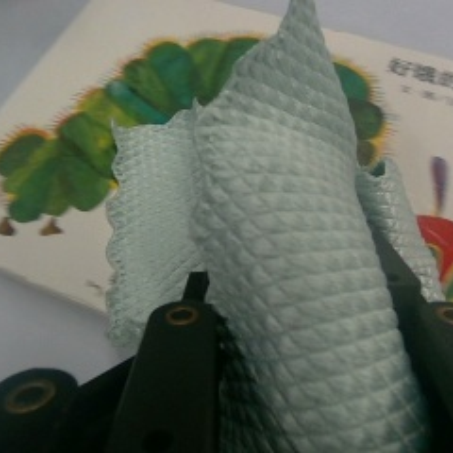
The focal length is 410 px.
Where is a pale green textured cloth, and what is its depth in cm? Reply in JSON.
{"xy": [238, 202], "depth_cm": 6.9}
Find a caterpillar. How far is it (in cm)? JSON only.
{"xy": [51, 165], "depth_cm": 13.4}
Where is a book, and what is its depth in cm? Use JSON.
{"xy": [446, 114], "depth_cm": 14.0}
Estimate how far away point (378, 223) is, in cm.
9.8
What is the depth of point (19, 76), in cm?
17.6
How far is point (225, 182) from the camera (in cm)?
7.0
